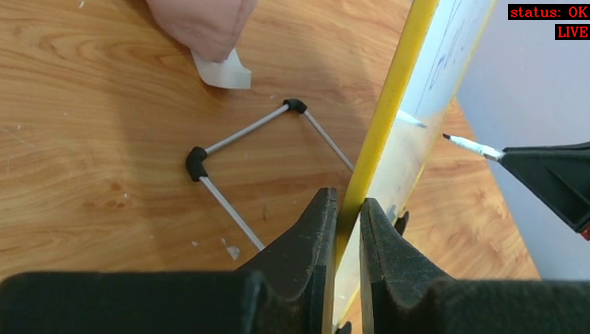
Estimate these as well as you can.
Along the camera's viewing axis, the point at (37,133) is 253mm out.
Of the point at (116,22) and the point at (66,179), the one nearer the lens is the point at (66,179).
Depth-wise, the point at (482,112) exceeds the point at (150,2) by 510mm.
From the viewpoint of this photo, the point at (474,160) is 730mm away.
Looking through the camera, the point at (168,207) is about 288mm away.
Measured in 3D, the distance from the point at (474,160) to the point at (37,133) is 657mm.
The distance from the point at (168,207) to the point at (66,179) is 59mm.
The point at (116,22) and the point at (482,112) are 715mm apart.
